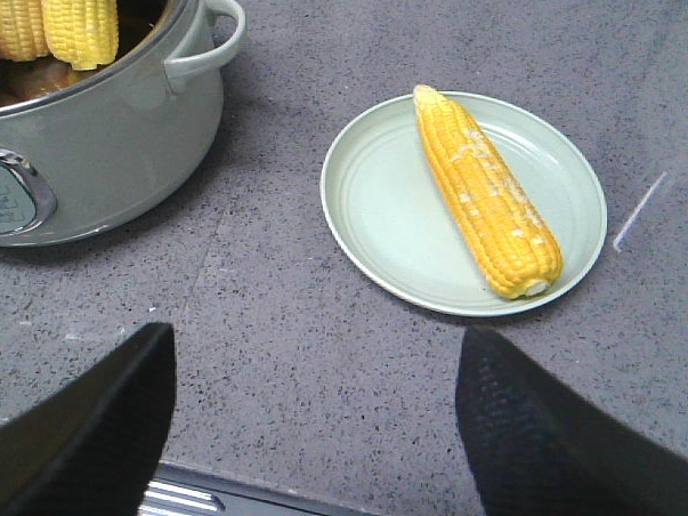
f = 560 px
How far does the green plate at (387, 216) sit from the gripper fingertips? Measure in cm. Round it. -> around 29 cm
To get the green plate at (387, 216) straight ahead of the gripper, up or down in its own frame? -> down
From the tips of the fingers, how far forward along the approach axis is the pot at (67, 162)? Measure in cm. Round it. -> around 21 cm
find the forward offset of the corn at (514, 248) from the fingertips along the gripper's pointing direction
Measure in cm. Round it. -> around 21 cm
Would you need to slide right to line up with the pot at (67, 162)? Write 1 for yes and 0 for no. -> 0
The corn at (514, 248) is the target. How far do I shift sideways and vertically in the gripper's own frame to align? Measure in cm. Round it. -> 12 cm to the right, 7 cm down
